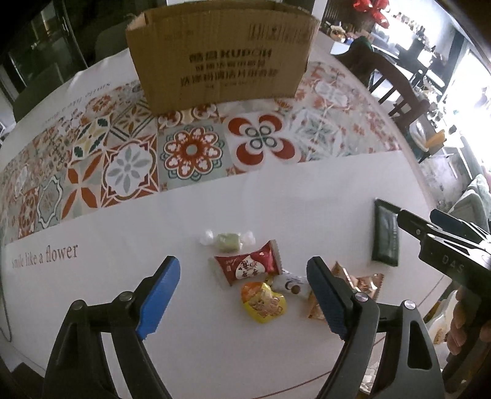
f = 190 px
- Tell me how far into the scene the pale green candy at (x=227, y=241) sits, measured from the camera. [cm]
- 17.7 cm
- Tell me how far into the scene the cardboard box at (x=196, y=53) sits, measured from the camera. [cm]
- 15.6 cm
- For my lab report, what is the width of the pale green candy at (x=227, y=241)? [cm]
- 2.4 cm
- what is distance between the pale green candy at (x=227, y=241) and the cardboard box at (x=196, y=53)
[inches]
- 8.4 in
